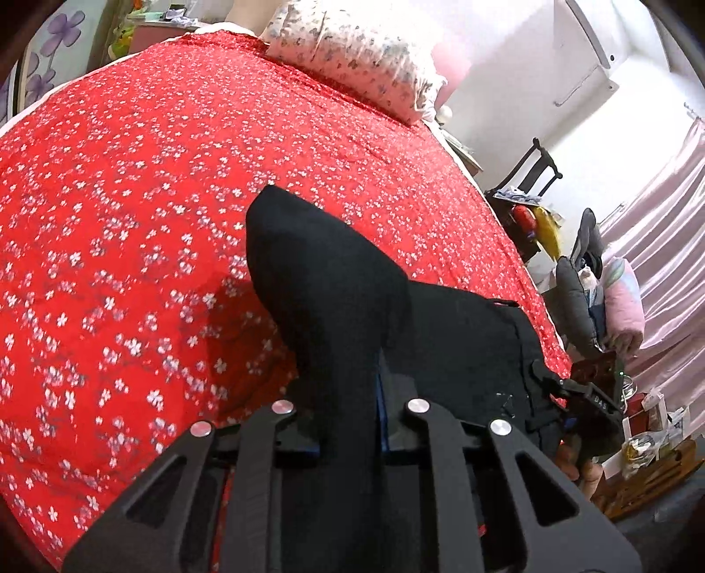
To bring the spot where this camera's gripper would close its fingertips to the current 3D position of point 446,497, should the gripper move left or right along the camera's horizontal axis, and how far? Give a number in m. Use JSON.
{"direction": "right", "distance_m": 0.023}

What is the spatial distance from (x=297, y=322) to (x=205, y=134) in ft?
1.188

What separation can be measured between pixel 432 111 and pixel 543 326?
142.1 cm

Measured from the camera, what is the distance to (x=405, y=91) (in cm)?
86.9

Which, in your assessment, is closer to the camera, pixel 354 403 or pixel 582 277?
pixel 354 403

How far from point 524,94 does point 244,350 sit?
2.531 meters

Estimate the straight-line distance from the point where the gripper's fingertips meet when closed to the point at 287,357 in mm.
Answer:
91

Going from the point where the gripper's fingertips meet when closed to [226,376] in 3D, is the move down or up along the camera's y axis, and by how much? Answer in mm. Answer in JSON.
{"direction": "down", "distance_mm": 26}

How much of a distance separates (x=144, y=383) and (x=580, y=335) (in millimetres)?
1561

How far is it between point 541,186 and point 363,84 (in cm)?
168.8

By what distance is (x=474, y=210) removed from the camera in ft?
2.620

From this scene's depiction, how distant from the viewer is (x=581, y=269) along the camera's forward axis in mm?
1112

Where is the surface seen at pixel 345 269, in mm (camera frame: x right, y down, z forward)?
(-3, -9, 131)

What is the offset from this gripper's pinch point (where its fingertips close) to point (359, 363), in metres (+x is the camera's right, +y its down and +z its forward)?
(0.004, -0.003, -0.019)

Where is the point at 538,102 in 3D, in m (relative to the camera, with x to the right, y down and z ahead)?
(1.599, -1.582, 1.476)

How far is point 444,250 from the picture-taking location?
48.6 centimetres

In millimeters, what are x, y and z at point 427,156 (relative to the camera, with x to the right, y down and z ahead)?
(277, -478, 872)

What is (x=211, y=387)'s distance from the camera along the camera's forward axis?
0.156 metres

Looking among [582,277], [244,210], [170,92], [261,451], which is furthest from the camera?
[582,277]

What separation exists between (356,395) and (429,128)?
5.262ft

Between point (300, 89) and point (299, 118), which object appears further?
point (300, 89)

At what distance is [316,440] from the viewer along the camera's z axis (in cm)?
7.8

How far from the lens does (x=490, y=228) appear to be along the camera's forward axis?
2.592 feet

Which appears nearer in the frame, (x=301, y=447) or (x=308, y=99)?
(x=301, y=447)

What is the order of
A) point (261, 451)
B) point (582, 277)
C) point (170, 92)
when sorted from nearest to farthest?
point (261, 451) → point (170, 92) → point (582, 277)

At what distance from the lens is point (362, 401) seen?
0.103 m

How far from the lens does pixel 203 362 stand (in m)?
0.163
